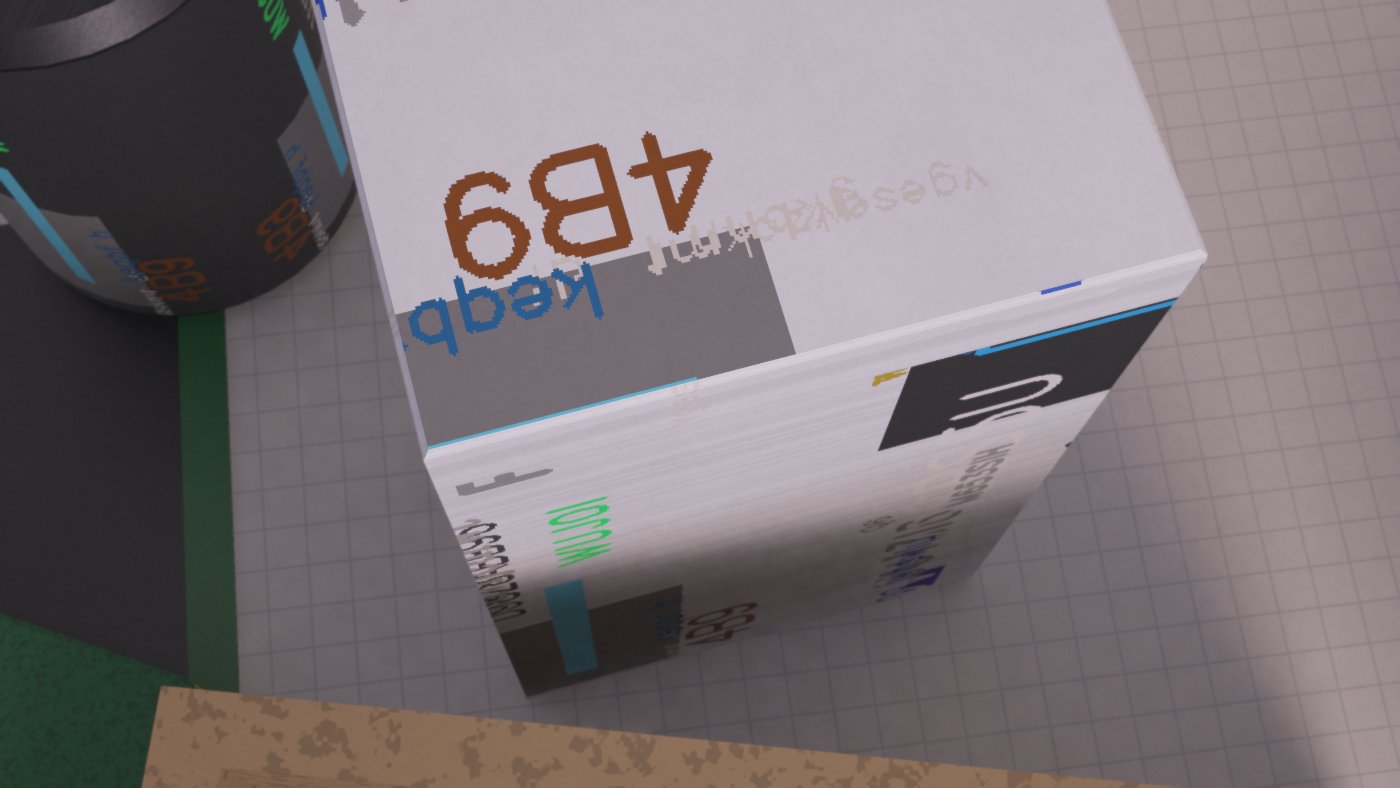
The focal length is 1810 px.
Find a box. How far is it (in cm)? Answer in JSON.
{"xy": [747, 291], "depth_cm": 19.9}
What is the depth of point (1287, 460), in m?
0.365
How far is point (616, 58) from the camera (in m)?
0.208
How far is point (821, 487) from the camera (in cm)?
25.3
